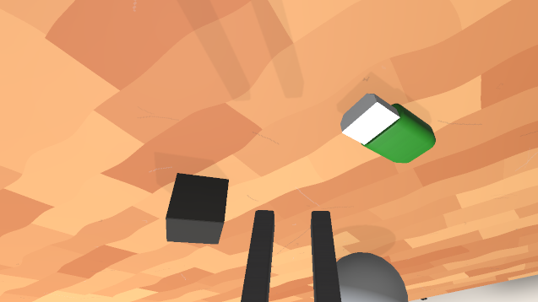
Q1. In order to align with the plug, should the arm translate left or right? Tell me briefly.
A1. I'm going with right.

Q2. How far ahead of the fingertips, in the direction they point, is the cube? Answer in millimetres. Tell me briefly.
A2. Looks like 25 millimetres.

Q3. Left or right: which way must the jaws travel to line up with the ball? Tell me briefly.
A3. Right for the ball.

